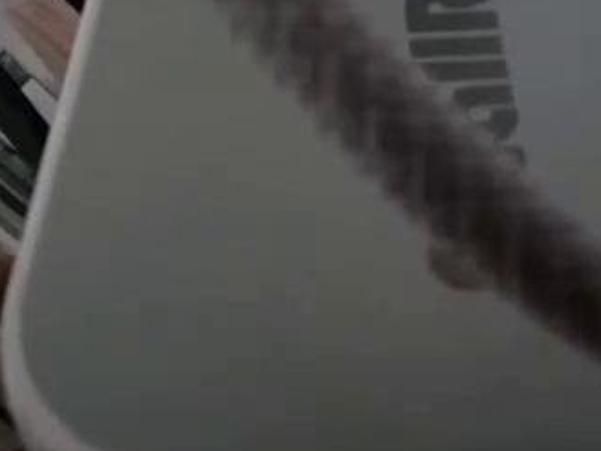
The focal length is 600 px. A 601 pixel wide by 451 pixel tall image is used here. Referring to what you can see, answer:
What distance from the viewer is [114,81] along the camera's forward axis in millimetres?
67

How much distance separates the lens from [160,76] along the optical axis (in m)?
0.07

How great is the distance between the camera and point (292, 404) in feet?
0.16

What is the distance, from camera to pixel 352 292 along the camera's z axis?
5.4 cm

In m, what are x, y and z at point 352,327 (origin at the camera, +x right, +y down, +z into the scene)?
(0.005, 0.009, 0.052)

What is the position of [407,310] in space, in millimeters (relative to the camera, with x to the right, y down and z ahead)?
(10, 8, 52)

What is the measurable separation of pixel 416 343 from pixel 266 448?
0.02 metres

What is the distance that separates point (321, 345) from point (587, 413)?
24 millimetres

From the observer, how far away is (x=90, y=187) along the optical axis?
0.200 ft

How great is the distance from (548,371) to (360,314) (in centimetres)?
1.7

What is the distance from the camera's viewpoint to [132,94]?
66 millimetres

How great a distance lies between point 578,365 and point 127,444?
0.129 ft

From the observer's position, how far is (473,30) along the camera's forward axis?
0.218 ft

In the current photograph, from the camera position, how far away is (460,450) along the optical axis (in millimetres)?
47

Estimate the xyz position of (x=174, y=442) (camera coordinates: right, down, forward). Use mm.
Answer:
(-10, 18, 50)

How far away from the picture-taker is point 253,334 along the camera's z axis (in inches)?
2.06

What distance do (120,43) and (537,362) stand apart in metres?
0.06
